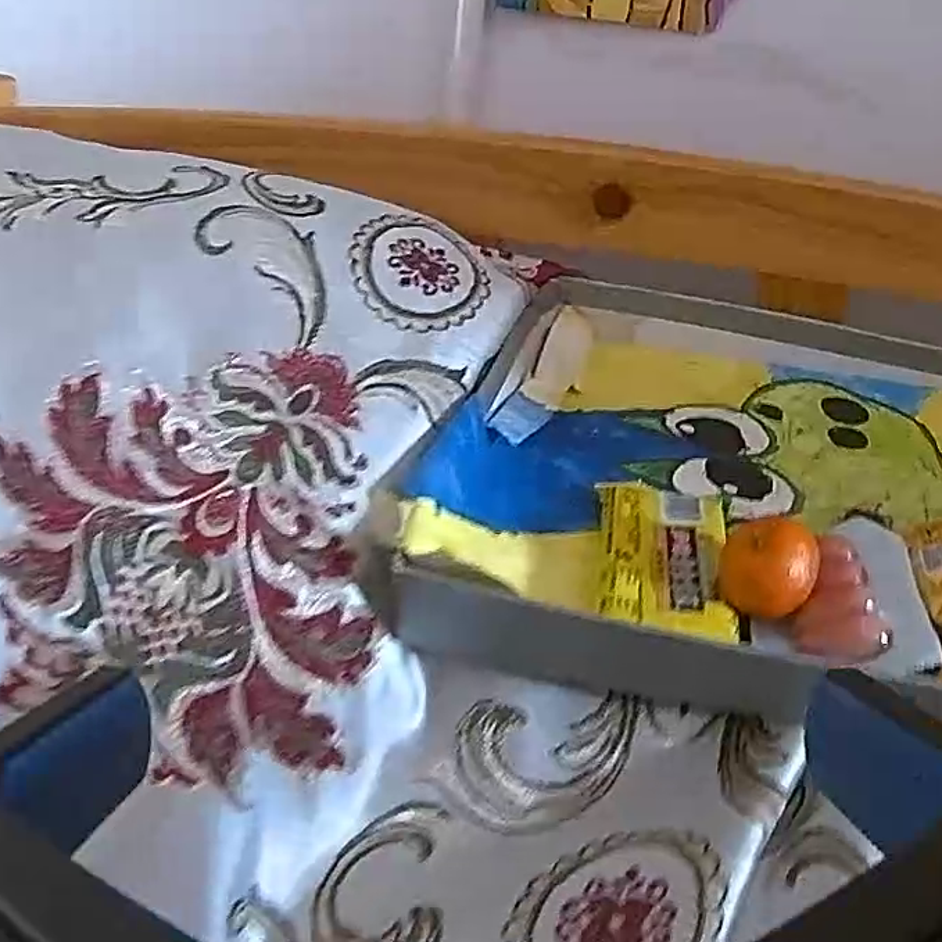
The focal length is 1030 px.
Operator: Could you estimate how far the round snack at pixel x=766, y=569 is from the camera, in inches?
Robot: The estimated depth of the round snack at pixel x=766, y=569 from the camera is 13.5 inches.
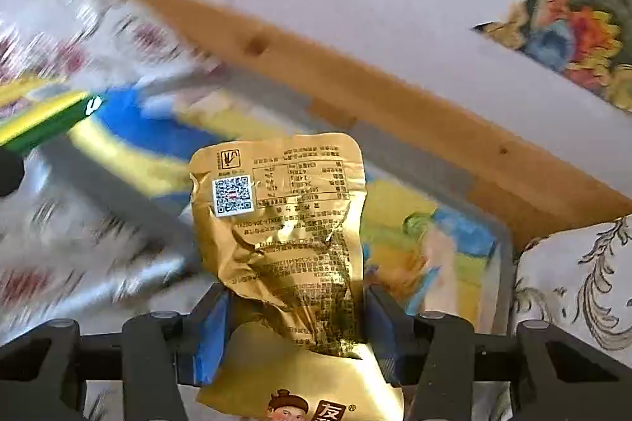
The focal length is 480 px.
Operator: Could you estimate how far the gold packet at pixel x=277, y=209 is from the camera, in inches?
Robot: The estimated depth of the gold packet at pixel x=277, y=209 from the camera is 5.6 inches.
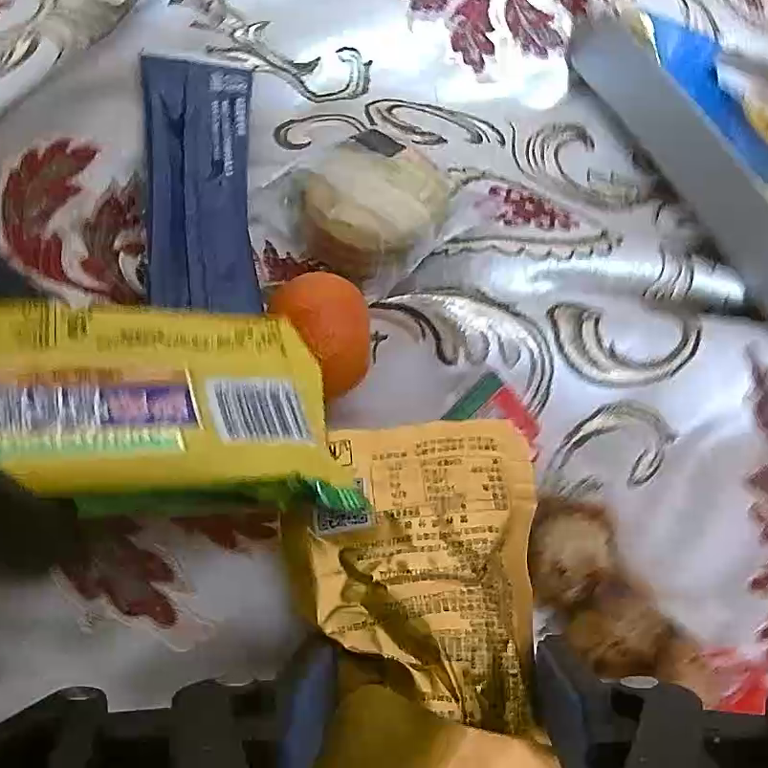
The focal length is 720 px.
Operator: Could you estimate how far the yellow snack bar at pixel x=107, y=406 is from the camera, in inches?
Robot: The estimated depth of the yellow snack bar at pixel x=107, y=406 from the camera is 5.1 inches.
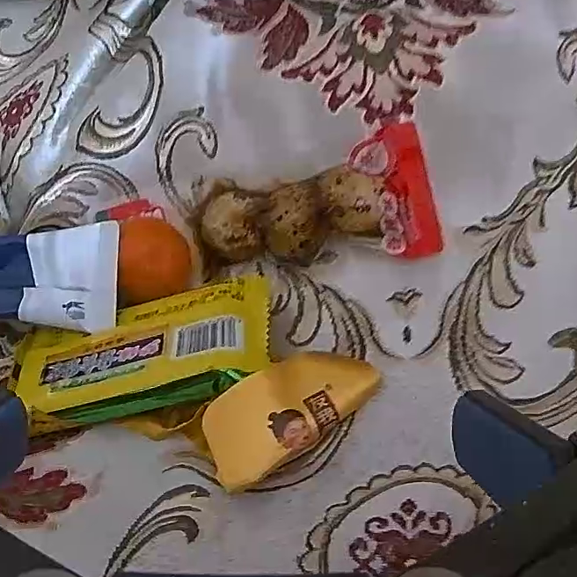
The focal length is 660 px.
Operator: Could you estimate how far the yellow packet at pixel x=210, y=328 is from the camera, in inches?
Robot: The estimated depth of the yellow packet at pixel x=210, y=328 from the camera is 9.1 inches.
